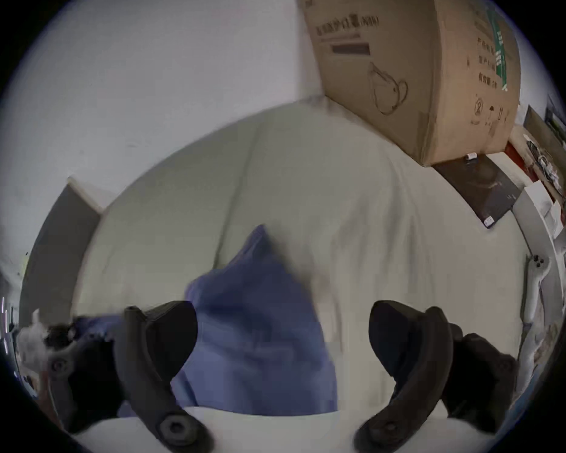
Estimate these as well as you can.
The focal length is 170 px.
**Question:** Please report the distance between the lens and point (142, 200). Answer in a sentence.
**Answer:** Point (142, 200) sits about 48.7 centimeters away.

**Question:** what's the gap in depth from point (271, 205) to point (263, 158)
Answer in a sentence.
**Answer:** Depth difference is 9.7 centimeters.

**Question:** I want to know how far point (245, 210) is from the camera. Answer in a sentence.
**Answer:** It's roughly 28.7 centimeters from the lens.

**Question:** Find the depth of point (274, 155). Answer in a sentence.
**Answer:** The camera is 36.9 centimeters from point (274, 155).

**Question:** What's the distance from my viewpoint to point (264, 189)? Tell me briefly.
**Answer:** Looks like 30.6 centimeters.

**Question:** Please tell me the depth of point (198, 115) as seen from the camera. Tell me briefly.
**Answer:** Depth: 58.7 centimeters.

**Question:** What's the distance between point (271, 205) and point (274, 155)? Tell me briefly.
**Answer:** Roughly 15.6 centimeters.

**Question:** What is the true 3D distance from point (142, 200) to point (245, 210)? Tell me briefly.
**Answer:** About 49.5 centimeters.

